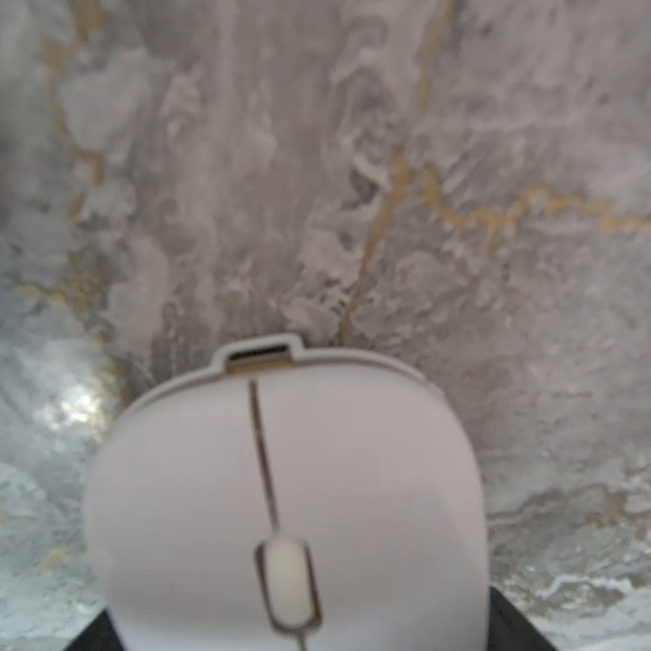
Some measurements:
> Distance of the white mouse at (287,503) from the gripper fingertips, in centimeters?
5.1cm, roughly.
